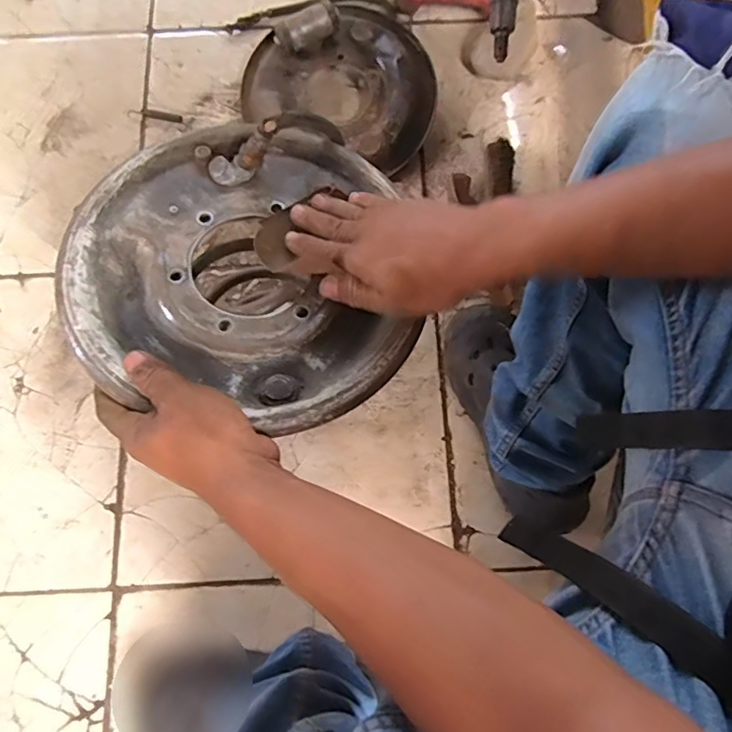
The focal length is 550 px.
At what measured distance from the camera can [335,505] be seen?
31.7 cm

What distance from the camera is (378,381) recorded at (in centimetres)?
39.4

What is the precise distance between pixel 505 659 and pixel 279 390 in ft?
0.746

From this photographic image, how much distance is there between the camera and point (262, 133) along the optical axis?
0.432 meters

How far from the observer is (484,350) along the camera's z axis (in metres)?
0.673

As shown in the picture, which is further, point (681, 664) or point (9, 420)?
point (9, 420)

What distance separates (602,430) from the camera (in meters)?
0.402

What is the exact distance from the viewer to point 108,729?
0.622 metres

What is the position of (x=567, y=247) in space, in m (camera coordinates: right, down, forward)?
(0.121, -0.071, 0.333)

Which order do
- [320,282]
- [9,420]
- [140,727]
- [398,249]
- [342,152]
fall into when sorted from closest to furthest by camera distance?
[398,249] < [320,282] < [342,152] < [140,727] < [9,420]

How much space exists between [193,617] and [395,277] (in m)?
0.491

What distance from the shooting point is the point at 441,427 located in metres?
0.704

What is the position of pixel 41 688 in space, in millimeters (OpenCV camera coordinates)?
(-367, 364, 627)

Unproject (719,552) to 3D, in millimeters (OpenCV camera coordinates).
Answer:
(211, 111, 331)

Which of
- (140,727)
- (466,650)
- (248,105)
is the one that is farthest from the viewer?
(248,105)

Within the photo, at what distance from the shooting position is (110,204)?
43.2 centimetres

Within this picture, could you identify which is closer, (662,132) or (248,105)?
(662,132)

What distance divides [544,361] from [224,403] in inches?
12.59

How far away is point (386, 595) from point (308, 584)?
45mm

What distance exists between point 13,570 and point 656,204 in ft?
2.474

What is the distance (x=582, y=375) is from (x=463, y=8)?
0.664 meters

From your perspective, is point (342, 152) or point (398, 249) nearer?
point (398, 249)

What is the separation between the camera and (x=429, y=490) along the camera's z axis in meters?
0.684
